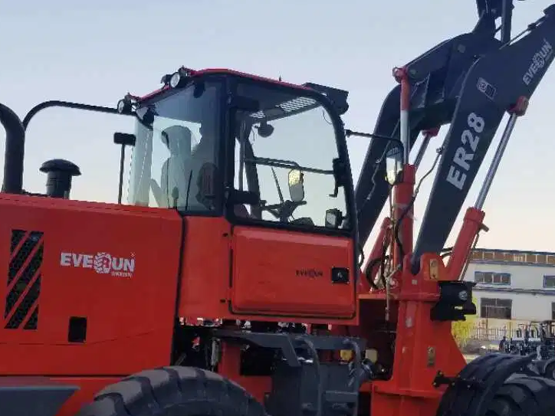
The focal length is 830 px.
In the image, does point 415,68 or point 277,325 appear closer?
point 277,325

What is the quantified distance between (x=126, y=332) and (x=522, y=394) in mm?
2519

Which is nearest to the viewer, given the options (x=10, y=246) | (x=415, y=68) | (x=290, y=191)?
(x=10, y=246)

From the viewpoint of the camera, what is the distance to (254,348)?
5.04 m

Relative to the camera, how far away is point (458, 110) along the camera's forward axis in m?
6.04

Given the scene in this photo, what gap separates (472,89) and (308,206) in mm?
1752

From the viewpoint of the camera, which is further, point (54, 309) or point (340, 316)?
point (340, 316)

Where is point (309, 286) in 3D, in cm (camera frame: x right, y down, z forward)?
(19, 47, 497)

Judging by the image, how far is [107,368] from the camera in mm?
4455

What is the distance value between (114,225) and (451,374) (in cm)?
251

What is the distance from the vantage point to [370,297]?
19.8ft

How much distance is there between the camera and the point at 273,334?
15.6 ft

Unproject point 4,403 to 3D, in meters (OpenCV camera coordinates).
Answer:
(-1.28, 0.92, 3.85)

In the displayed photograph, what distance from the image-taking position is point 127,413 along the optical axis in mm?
3891

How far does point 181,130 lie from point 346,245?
4.09 ft

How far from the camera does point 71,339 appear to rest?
435 centimetres

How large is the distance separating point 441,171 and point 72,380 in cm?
302

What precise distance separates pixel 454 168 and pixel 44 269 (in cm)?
309

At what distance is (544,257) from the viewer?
6556cm

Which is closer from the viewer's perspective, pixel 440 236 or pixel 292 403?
pixel 292 403

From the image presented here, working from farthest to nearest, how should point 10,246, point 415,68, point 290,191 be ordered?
point 415,68 > point 290,191 > point 10,246

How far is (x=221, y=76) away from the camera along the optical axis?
4880mm

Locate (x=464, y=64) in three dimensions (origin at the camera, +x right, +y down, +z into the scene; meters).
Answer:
(1.43, -1.10, 6.49)
